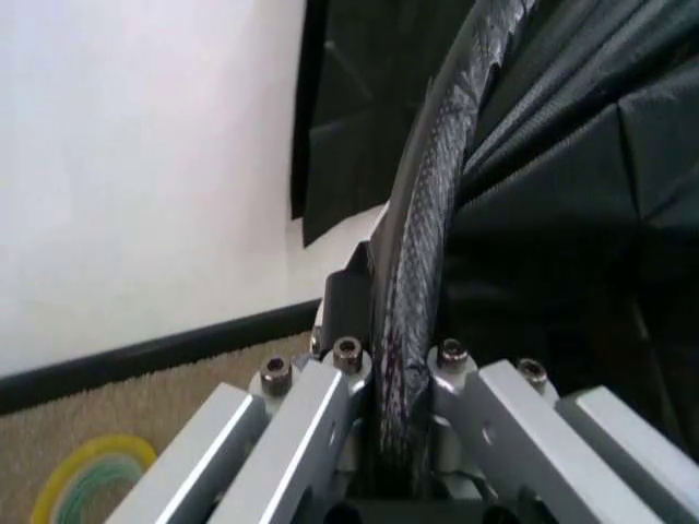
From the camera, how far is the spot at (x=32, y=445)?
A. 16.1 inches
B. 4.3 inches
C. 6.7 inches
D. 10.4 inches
A.
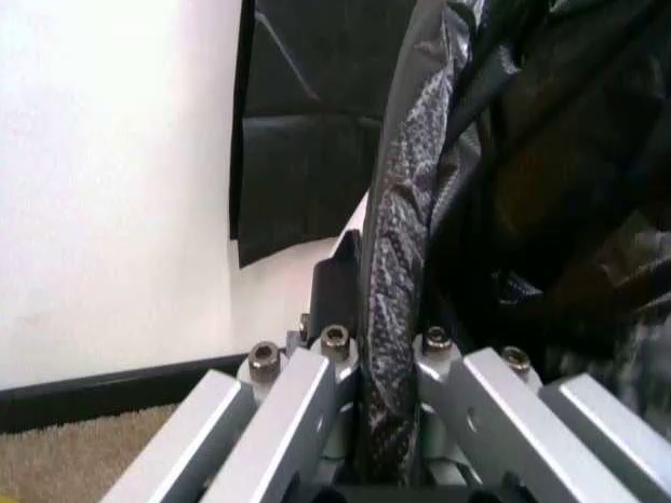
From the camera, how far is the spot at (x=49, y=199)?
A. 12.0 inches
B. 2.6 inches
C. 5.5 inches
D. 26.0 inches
A.
